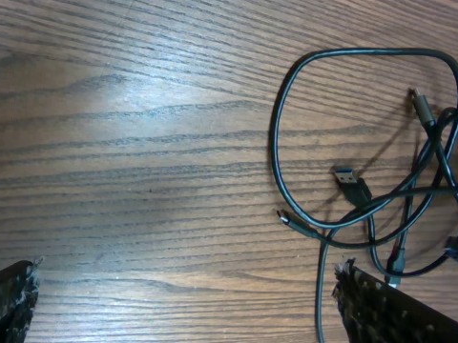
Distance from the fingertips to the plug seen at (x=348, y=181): 178 mm.
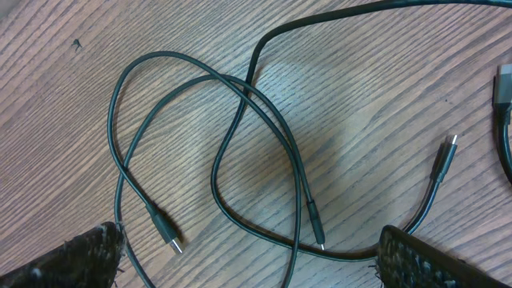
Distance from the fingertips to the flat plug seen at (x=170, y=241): 148 mm.
